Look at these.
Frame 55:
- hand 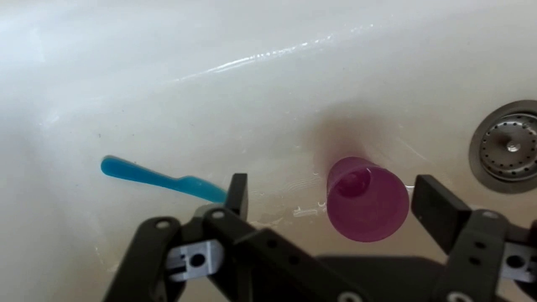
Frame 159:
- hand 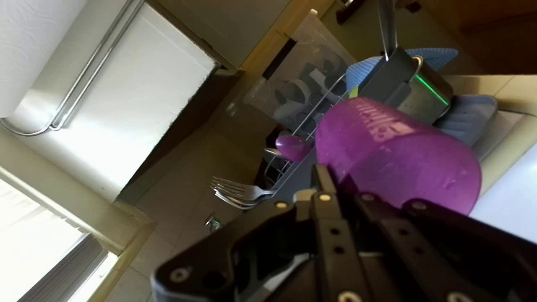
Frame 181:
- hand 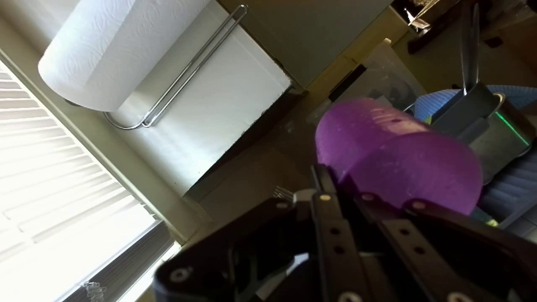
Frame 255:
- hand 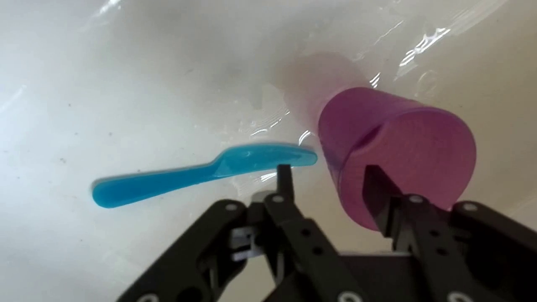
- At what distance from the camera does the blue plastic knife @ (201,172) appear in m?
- Its depth is about 0.239 metres.
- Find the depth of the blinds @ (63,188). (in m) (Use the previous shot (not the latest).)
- 0.442 metres, roughly.
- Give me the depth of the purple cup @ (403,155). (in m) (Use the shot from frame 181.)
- Estimated at 0.134 metres.
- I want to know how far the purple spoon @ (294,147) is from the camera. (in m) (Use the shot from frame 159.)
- About 0.408 metres from the camera.
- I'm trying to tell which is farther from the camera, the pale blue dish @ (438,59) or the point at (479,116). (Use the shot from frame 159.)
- The pale blue dish @ (438,59) is the farther one.
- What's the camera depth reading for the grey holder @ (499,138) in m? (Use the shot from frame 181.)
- It's about 0.398 metres away.
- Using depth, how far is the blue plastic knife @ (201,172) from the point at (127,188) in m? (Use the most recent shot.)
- I'd say 0.057 metres.
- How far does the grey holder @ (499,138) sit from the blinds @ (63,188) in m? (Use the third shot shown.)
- 0.599 metres or so.
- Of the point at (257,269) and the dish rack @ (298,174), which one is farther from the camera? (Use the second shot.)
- The dish rack @ (298,174) sits farther back.
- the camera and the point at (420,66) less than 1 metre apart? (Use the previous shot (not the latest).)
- No.
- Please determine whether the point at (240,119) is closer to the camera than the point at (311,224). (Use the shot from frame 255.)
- No.
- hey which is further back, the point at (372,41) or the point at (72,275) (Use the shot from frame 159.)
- the point at (372,41)
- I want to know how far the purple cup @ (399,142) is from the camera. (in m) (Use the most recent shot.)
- 0.223 metres or so.
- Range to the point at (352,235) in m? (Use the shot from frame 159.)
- Roughly 0.096 metres.
